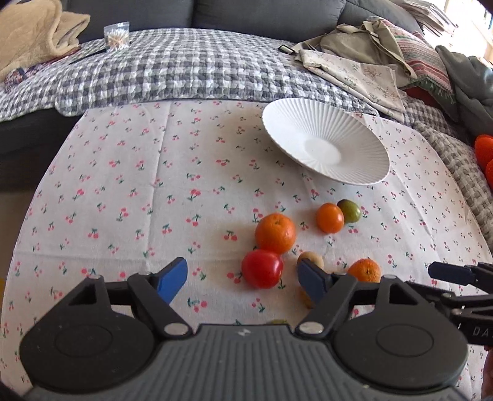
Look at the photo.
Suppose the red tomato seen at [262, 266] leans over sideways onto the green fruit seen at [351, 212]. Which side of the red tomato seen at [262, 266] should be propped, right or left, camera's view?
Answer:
right
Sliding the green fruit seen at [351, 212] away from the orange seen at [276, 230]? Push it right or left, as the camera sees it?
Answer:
right
